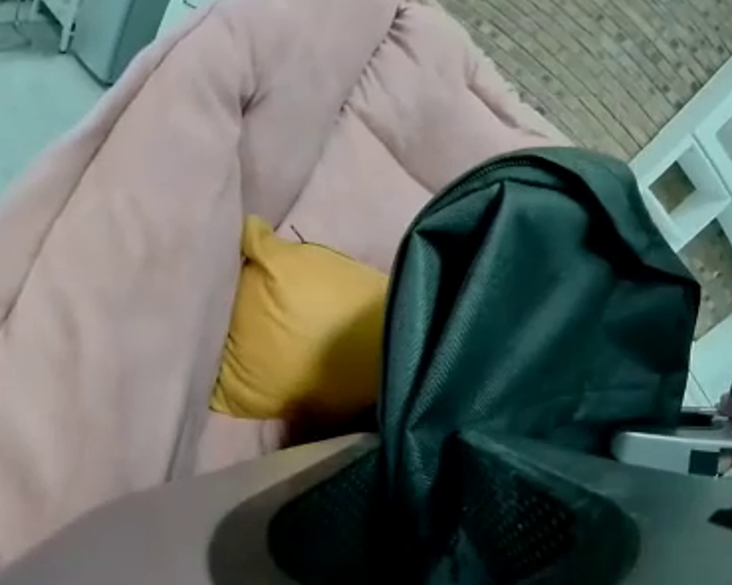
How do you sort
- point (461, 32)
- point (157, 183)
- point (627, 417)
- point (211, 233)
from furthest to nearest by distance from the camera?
point (461, 32) > point (211, 233) > point (157, 183) > point (627, 417)

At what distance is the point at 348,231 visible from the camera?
0.345m

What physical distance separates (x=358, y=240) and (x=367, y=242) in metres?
0.013

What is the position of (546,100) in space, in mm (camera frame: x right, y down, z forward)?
(692, -785, 926)

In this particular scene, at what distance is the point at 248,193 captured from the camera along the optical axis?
0.259 metres

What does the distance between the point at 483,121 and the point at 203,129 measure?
327 millimetres

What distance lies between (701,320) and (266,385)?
188.1 centimetres

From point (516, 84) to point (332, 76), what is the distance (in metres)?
1.112

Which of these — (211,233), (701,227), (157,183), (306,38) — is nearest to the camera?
(157,183)

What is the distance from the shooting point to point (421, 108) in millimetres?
326

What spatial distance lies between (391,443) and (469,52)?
43.2 centimetres

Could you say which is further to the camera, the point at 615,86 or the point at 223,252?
the point at 615,86

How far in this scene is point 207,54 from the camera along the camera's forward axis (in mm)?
179

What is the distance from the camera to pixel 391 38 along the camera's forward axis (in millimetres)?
300

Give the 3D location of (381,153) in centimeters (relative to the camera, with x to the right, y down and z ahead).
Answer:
(1.6, -17.3, 35.3)

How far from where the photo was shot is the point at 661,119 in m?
0.735

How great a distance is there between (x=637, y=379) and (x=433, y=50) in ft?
1.308

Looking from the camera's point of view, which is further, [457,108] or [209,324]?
[457,108]

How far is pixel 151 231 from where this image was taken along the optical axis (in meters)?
0.158

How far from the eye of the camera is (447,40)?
0.295 m

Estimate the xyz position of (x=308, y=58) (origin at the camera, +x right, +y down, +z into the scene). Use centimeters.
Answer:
(-6.1, -21.4, 23.7)

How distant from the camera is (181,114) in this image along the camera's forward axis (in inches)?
6.83
